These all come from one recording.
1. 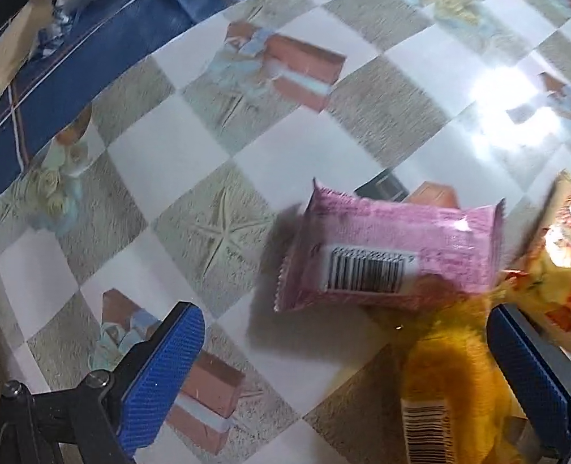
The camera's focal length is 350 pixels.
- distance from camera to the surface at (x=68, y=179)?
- 20.4 cm or so.
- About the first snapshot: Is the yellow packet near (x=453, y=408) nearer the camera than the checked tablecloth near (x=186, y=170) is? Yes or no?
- Yes.
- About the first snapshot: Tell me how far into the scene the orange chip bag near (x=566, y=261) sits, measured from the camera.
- Depth: 13.2 cm.
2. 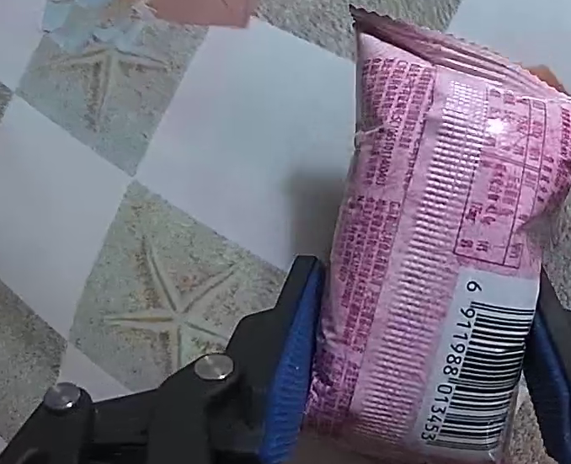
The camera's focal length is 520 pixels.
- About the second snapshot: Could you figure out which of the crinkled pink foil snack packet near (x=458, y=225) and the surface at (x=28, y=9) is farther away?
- It would be the surface at (x=28, y=9).
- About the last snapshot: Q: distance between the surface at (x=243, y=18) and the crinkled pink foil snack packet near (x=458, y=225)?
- It comes to 9.9 cm.
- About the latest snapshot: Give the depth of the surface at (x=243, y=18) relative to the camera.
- Roughly 14.9 cm.
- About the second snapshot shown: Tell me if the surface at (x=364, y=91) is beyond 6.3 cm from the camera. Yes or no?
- Yes.
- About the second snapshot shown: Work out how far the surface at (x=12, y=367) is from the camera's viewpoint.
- Its depth is about 17.4 cm.
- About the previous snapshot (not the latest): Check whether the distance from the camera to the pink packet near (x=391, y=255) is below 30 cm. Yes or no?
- Yes.
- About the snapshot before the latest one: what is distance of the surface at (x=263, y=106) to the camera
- Around 20.3 cm.
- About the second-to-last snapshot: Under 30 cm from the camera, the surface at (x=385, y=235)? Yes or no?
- Yes.
